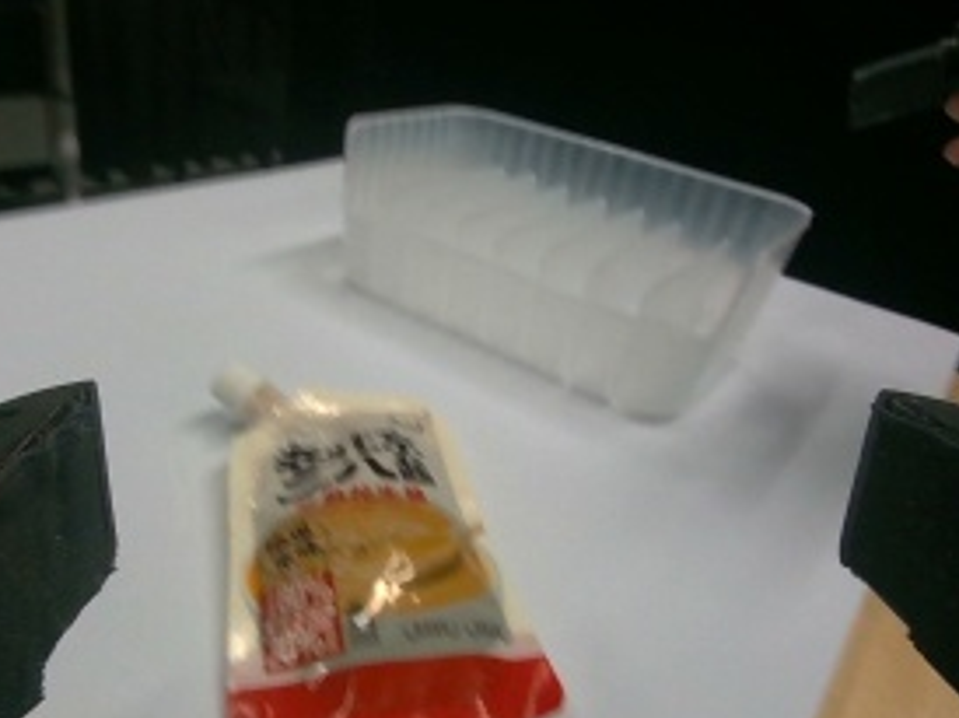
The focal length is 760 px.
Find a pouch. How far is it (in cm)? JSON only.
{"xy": [365, 576], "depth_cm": 23.4}
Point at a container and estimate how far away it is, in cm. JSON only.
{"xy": [575, 246], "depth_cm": 38.7}
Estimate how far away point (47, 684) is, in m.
0.206
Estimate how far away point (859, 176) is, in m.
0.823
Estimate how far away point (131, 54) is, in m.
2.042
